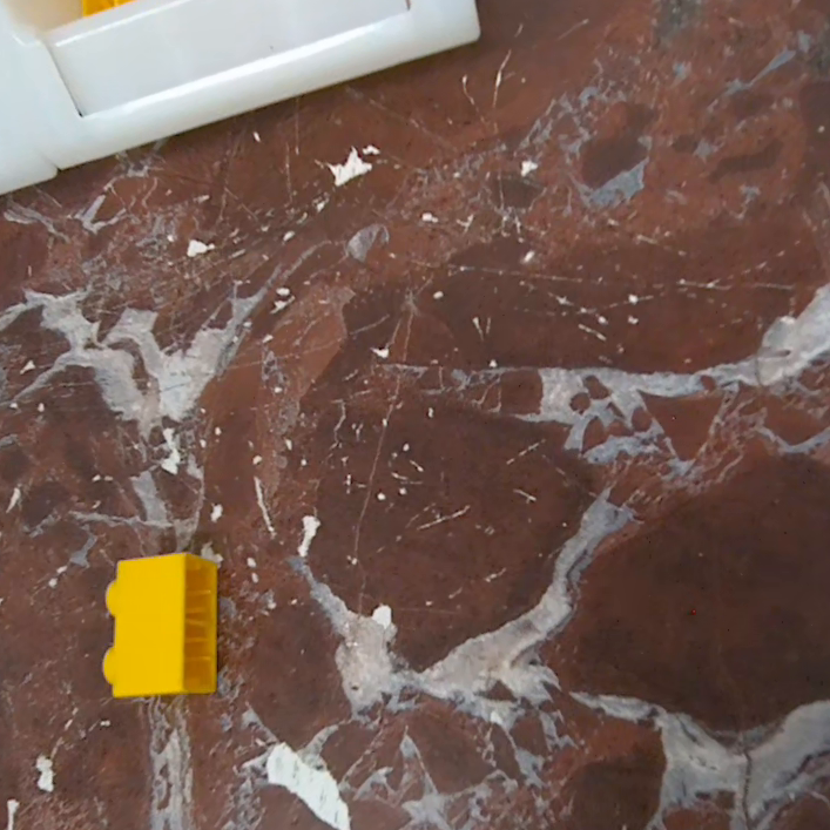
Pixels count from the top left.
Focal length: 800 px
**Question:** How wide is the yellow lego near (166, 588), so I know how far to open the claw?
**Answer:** About 0.023 m.

